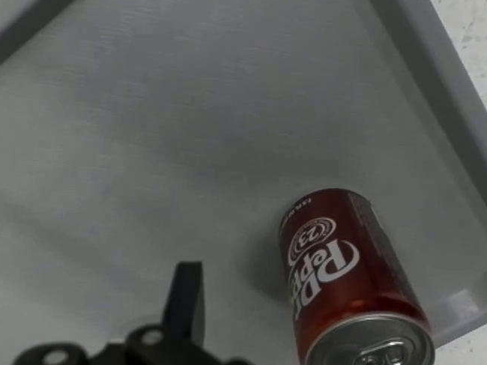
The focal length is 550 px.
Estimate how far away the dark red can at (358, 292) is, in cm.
24.3
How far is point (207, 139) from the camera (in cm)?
28.4
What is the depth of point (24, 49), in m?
0.256
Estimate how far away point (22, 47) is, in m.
0.256
